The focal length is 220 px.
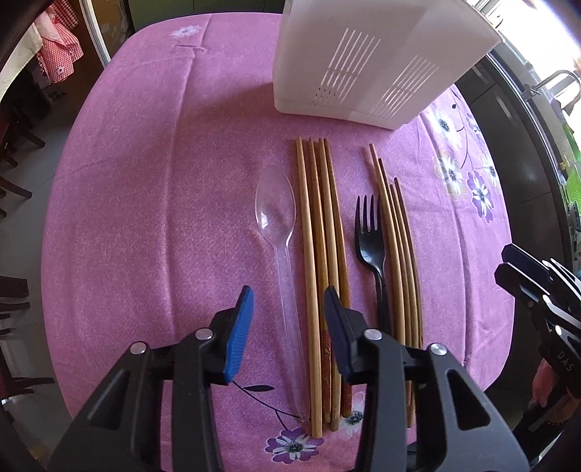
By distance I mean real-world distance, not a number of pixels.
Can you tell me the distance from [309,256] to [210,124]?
132mm

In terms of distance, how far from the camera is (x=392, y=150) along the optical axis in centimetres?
18.8

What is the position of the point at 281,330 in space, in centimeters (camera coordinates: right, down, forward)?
(-0.5, 6.2, 14.1)

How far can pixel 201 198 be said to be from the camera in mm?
146

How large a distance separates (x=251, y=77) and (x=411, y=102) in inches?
5.92

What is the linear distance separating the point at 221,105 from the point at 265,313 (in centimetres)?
17.2

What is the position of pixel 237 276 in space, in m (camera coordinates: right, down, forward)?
(-0.033, 0.025, 0.142)

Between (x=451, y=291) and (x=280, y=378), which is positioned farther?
(x=451, y=291)

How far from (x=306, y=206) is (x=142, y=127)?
0.517 ft

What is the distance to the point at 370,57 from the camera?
0.10 m

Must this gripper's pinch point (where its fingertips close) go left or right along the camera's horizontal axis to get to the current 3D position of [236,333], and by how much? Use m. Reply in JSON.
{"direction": "left", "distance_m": 0.020}

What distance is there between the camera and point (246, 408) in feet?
0.41

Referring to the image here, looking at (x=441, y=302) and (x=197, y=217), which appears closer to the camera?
(x=197, y=217)

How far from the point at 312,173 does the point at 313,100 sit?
6.2cm

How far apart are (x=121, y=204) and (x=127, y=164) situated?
35mm

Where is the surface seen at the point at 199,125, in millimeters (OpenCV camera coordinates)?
(-72, -92, 156)

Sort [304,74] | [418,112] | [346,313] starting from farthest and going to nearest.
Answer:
[418,112] → [304,74] → [346,313]

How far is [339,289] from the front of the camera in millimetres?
152

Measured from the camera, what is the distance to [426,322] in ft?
0.53

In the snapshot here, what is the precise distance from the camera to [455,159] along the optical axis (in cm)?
21.2

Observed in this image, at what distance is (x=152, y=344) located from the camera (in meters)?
0.12

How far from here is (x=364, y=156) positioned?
7.05 inches

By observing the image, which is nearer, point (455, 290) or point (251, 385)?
point (251, 385)

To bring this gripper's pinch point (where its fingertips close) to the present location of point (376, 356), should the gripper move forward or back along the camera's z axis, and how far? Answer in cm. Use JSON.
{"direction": "back", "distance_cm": 6.5}

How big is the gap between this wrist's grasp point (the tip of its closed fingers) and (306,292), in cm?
2.1

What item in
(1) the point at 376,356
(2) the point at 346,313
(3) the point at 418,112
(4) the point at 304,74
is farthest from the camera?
(3) the point at 418,112

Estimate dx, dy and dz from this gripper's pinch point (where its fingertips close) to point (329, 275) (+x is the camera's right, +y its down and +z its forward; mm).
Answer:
(29, -9, 22)
